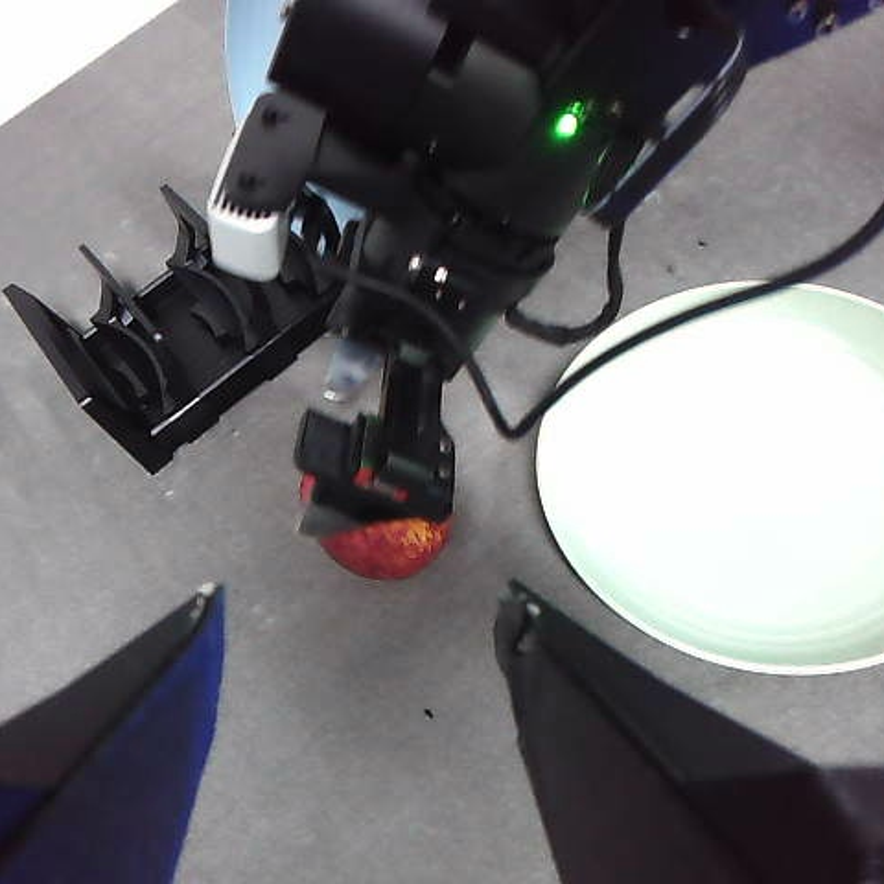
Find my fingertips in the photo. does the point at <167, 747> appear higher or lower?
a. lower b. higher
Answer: a.
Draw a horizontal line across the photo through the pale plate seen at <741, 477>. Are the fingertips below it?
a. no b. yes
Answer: b.
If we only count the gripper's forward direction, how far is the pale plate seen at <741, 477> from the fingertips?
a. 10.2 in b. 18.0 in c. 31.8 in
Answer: a.
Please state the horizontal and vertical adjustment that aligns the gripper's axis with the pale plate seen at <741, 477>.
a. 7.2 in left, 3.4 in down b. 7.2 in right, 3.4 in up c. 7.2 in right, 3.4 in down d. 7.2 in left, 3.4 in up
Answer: c.
